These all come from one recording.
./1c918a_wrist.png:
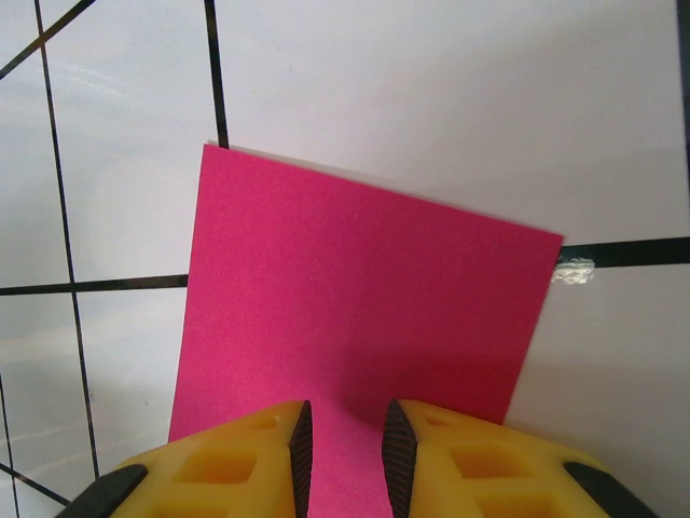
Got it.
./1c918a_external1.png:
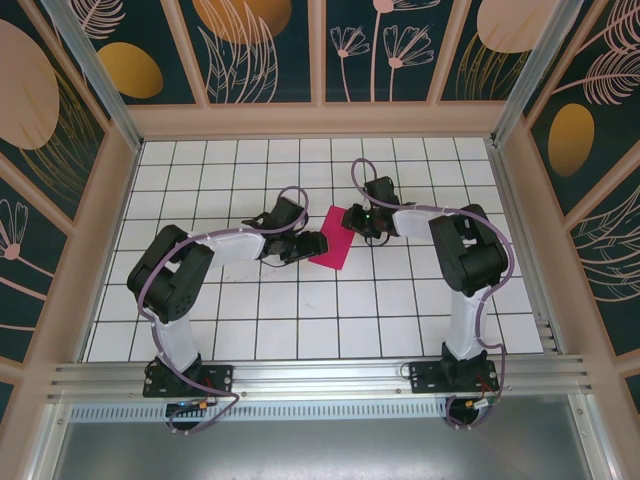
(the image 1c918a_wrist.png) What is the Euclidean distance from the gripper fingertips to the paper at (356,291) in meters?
0.028

